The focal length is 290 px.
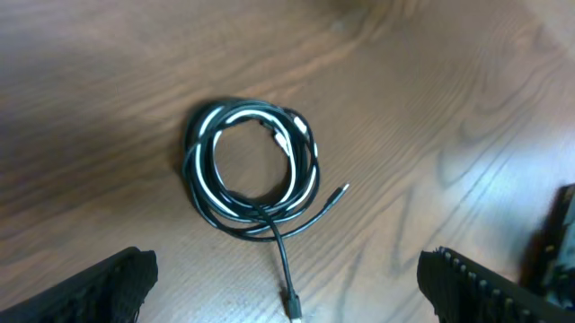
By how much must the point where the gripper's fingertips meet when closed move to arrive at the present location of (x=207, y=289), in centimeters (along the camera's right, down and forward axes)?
(-6.8, 7.4, 14.9)

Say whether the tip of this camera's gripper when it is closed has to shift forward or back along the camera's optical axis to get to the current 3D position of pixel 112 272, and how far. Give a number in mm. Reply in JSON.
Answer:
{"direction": "back", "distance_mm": 17}

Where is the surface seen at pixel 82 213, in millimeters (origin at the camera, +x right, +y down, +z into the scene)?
(-164, 40, 228)

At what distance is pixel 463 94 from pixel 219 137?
398 millimetres

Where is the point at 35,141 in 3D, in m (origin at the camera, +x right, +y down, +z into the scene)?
(-0.204, -0.017, 0.231)

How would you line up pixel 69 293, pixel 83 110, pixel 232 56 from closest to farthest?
pixel 69 293, pixel 83 110, pixel 232 56

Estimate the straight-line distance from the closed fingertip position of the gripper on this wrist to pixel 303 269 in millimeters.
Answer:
198

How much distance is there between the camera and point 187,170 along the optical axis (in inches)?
9.98

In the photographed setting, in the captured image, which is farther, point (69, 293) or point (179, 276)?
point (179, 276)

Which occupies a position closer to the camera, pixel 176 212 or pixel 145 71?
pixel 176 212

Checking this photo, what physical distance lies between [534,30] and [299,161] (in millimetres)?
696

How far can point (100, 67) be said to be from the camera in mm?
268

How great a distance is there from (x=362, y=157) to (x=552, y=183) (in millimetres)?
377

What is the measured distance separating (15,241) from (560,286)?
56.3 centimetres

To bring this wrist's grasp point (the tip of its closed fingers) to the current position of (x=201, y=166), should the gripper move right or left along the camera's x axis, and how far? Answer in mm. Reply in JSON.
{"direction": "left", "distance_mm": 75}

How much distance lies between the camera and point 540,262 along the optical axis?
0.400 m

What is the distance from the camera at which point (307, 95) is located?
13.67 inches

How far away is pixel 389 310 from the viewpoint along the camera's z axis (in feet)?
0.984

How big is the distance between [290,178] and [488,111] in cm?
38.6

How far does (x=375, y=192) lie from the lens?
34.0 cm

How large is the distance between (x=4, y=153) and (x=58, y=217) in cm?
6.4

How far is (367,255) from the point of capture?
0.311 metres

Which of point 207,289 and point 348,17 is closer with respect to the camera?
point 207,289

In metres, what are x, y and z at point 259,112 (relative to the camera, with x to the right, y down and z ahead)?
(-0.031, -0.050, 0.295)

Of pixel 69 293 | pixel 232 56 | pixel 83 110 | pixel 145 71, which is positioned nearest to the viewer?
pixel 69 293

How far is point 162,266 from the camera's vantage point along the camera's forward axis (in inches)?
9.32

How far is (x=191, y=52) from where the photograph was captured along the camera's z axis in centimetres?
30.8
